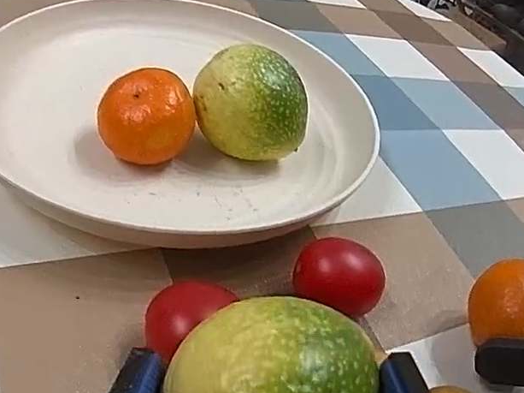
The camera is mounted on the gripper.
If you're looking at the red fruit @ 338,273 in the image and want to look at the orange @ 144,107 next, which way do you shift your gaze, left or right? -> left
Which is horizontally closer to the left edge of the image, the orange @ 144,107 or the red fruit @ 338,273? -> the orange
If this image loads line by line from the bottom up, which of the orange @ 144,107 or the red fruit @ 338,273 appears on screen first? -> the red fruit
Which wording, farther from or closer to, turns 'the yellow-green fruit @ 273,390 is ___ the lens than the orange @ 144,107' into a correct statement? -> closer to
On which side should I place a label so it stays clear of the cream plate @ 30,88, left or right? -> right
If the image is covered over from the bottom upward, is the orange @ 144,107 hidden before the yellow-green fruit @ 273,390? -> no
